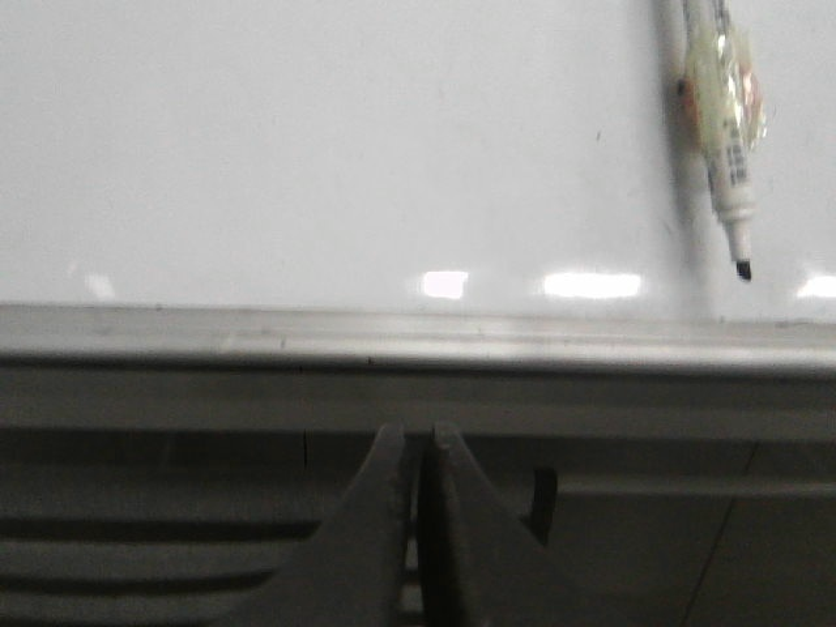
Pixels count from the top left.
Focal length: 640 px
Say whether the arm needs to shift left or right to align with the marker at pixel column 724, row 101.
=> right
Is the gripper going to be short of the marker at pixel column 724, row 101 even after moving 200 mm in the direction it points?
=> No.
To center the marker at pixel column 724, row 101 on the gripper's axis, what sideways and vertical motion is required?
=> 113 mm to the right; 53 mm up.
